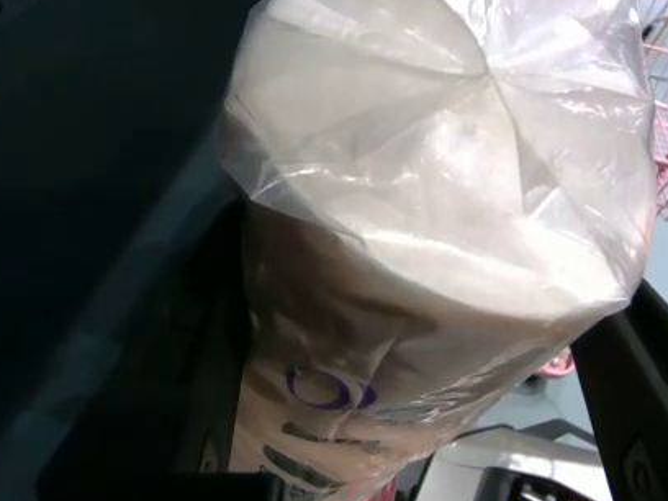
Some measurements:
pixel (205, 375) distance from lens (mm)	92
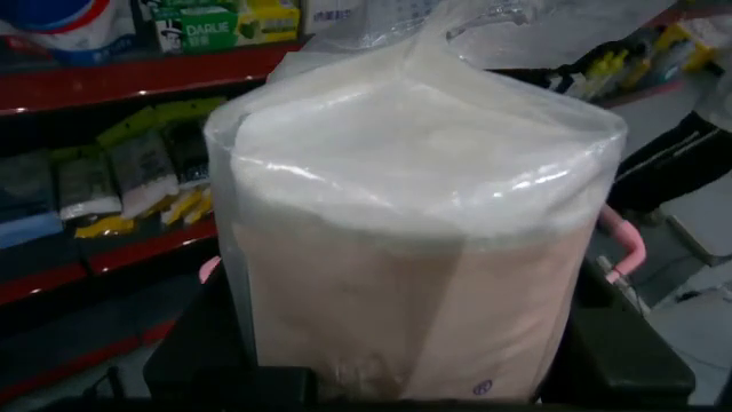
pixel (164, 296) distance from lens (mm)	1089
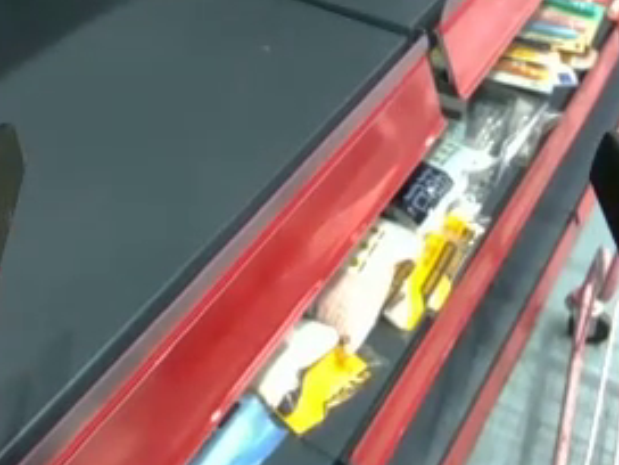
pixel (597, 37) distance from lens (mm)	1066
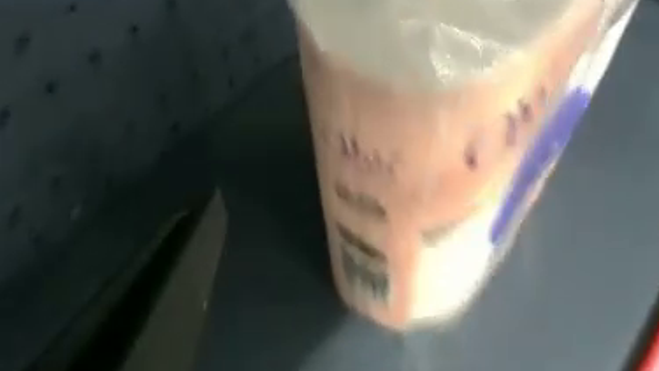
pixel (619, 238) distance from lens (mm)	301
